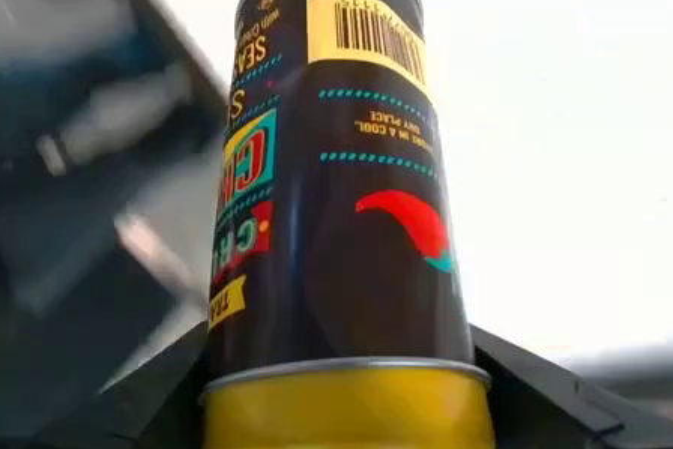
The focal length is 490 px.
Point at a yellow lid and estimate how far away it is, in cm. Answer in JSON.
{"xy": [383, 421], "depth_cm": 6.7}
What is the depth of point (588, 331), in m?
0.310
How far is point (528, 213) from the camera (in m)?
0.282
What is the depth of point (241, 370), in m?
0.075
